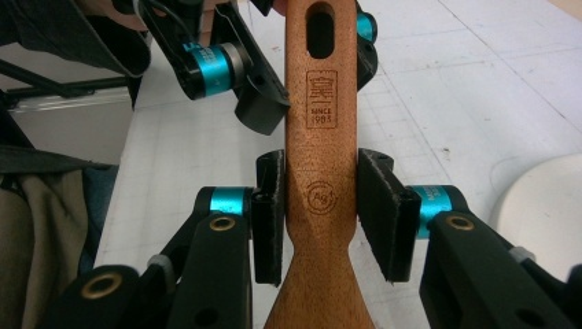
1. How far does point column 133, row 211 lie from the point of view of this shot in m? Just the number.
0.211
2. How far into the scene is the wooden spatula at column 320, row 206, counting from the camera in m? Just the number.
0.088
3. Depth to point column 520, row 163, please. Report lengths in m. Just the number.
0.224
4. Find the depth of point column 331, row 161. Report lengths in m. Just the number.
0.089
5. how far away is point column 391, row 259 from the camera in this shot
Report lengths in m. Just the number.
0.074
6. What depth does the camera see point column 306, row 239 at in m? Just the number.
0.088
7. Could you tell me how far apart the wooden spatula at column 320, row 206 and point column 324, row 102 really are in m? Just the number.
0.031
